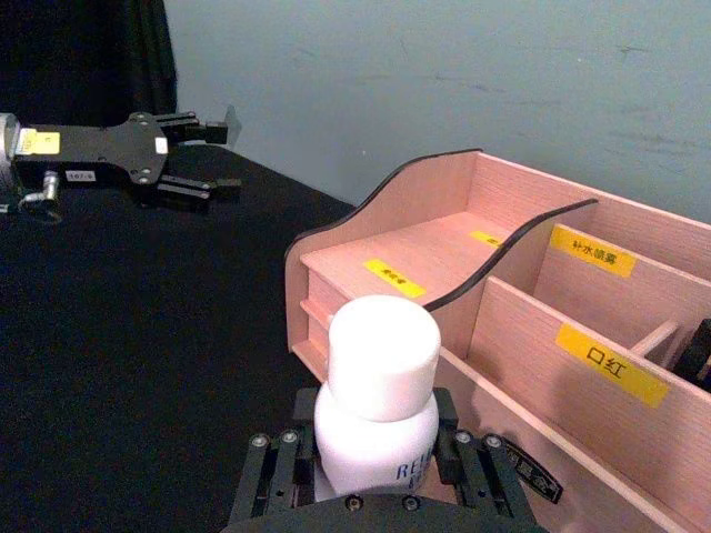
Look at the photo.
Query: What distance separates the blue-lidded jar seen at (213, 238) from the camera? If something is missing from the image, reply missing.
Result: missing
Query: which is deeper the box seen at (444, 238) or point (73, 64)
If something is missing from the image, reply missing.
Result: Point (73, 64).
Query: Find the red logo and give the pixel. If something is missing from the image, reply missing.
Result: missing
